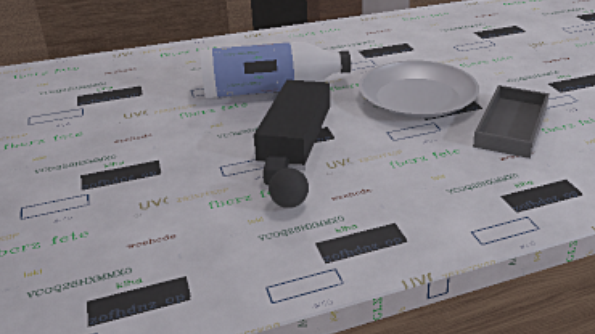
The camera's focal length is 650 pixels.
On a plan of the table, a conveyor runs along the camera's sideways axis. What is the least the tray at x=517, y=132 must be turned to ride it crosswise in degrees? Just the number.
29
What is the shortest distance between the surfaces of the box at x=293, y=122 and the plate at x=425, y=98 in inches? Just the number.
1.5
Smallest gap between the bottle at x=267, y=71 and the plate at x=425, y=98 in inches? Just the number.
0.7
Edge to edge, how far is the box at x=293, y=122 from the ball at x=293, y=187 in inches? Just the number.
2.0
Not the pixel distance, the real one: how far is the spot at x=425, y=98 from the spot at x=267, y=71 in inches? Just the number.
8.1
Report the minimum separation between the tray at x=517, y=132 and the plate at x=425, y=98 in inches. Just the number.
0.7
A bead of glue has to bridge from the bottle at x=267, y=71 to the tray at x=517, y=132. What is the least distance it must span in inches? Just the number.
7.4
